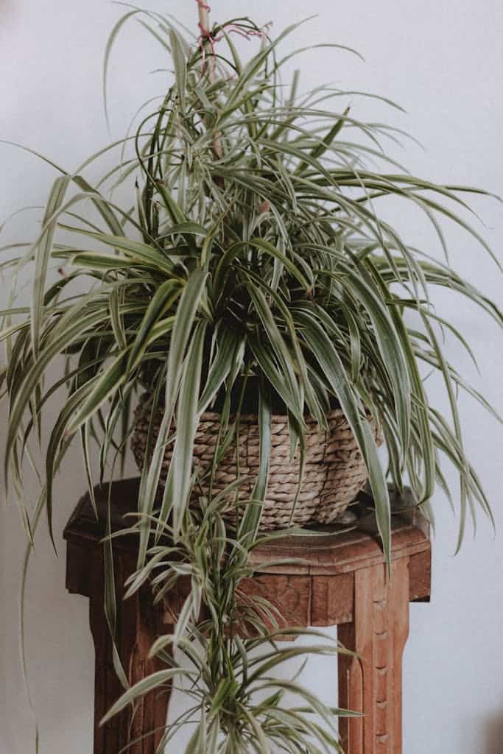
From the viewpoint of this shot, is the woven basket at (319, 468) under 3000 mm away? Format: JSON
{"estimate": true}
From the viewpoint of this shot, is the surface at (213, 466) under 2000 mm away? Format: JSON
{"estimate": true}
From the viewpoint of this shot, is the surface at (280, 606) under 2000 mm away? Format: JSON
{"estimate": true}
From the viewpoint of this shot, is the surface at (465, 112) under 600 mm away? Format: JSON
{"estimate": false}
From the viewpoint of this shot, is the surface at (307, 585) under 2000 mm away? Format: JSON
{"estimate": true}
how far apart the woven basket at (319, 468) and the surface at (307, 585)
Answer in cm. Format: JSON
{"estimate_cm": 11.2}
